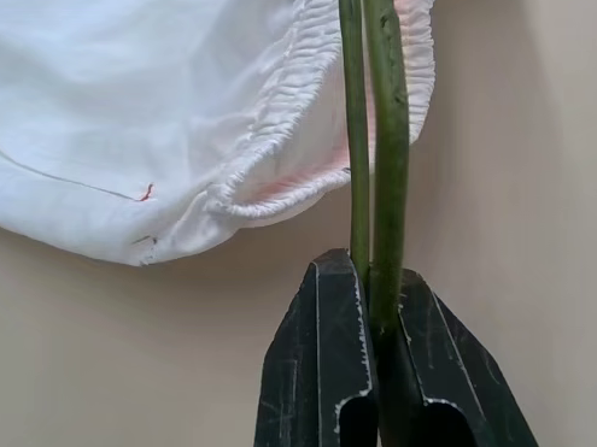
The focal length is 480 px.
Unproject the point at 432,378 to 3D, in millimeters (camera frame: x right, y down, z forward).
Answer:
(17, 20, 59)

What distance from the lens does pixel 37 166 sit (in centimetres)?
20.6

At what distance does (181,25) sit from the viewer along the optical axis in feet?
0.799

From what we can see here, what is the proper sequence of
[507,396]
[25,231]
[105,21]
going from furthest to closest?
[105,21]
[25,231]
[507,396]

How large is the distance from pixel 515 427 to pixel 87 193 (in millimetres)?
175

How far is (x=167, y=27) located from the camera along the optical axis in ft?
0.806

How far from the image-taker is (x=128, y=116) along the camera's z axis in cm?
21.9

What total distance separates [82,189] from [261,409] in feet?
0.520

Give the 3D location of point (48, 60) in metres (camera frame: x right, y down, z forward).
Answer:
(-0.123, -0.081, 0.245)

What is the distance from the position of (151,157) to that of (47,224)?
47 mm

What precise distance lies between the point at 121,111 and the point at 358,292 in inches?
7.27

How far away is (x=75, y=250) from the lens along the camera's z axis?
17.8 cm

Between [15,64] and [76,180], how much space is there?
0.092 meters

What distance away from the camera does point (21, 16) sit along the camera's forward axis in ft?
0.865

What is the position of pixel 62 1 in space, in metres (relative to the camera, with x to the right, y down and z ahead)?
(-0.127, -0.120, 0.268)

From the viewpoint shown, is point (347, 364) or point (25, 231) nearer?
point (347, 364)

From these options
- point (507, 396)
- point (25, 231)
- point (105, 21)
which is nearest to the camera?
point (507, 396)

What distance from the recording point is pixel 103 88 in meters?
0.230

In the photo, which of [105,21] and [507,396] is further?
[105,21]

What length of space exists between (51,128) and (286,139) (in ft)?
0.485

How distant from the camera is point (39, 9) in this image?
0.872 feet

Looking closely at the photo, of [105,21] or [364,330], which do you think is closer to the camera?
[364,330]

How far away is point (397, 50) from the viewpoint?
0.062 m
